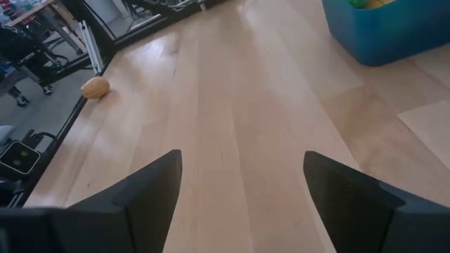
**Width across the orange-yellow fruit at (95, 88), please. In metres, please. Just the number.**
0.055

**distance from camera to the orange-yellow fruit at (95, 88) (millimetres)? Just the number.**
467

